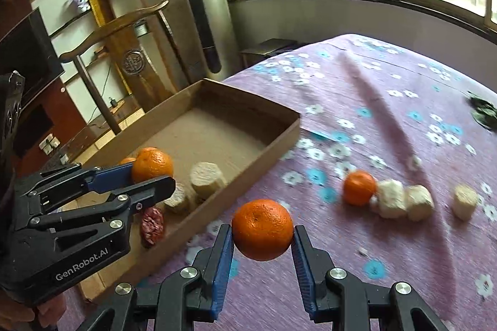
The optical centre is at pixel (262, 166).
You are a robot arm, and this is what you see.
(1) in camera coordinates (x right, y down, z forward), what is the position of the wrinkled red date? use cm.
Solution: (-10.7, 4.5, 19.9)
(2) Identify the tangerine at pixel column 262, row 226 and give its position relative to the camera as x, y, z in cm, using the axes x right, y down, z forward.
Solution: (0.1, 2.6, 10.8)
